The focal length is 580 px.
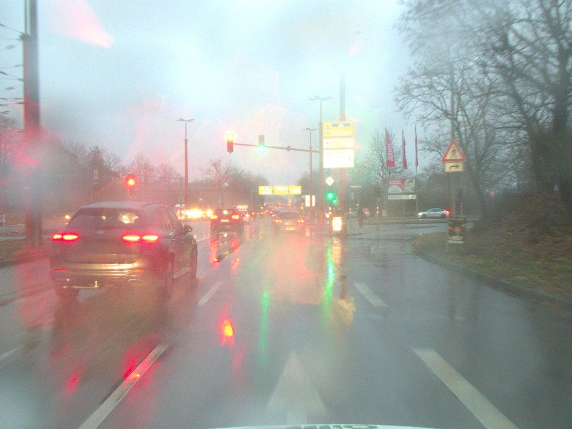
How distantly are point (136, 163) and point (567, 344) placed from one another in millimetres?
6350

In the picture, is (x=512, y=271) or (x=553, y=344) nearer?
(x=553, y=344)

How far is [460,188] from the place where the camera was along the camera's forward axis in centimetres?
1952

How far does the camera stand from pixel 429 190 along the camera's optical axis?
1975cm

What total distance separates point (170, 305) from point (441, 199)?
42.6 feet

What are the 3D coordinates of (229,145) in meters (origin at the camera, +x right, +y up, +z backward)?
(-3.72, 4.31, -37.96)

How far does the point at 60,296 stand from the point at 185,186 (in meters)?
63.8

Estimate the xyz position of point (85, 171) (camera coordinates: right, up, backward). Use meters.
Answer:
(-2.96, 0.61, -8.61)

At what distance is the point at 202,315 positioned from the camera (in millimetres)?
8542

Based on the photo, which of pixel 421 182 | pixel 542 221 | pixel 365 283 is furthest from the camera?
pixel 365 283

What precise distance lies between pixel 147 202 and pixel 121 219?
1.47 feet

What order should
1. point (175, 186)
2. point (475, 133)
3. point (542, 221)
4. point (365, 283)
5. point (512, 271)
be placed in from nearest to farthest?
1. point (512, 271)
2. point (542, 221)
3. point (475, 133)
4. point (365, 283)
5. point (175, 186)

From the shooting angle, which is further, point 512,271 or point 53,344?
point 512,271

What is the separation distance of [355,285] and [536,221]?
57.7ft

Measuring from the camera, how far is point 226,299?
9734 mm

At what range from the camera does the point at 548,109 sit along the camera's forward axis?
19.3 metres

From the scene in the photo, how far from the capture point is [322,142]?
38.0 metres

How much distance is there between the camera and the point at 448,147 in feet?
63.8

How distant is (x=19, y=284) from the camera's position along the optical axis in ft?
27.7

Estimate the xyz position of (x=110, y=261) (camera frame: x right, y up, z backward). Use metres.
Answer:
(-2.57, -0.65, -8.52)

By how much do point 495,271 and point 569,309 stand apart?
4.19 m

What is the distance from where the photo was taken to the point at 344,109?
37626 millimetres

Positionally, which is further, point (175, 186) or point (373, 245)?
point (175, 186)
